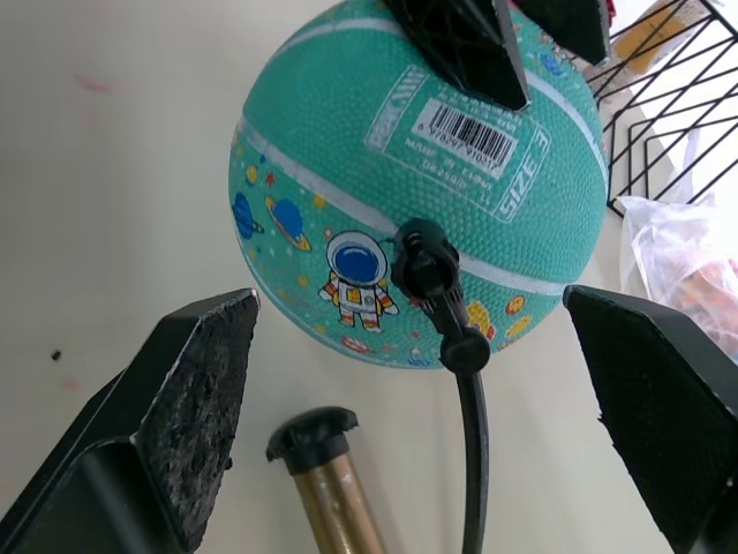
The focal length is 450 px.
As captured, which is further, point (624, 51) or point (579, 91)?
point (624, 51)

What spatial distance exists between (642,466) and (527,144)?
9.4 centimetres

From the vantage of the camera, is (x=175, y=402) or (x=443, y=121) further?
(x=443, y=121)

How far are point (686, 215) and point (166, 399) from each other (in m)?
0.530

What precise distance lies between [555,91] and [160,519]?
0.152 m

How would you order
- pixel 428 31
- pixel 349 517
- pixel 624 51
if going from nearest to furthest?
pixel 428 31, pixel 349 517, pixel 624 51

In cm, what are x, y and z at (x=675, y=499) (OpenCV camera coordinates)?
(4.6, 3.4, 6.8)

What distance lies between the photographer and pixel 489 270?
0.144 metres

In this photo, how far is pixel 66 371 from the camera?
0.196 metres

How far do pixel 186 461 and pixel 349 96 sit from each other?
0.365 ft

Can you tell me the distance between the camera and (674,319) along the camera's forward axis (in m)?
0.075

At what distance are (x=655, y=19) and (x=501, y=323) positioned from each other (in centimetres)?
54.6

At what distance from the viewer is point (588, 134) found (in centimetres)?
15.2

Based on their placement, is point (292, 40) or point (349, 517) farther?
point (349, 517)

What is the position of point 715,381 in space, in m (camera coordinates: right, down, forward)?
(0.047, 0.015, 0.061)

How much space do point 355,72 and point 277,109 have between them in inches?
1.20

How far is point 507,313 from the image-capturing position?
157 millimetres

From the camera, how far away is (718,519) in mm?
60

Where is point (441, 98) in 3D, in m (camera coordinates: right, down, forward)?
(0.020, -0.051, 0.132)

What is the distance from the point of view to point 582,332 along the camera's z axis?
96 mm

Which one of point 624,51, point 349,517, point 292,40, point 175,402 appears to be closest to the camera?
point 175,402

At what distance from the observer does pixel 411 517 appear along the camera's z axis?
0.771 feet

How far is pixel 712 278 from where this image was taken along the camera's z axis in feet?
1.475
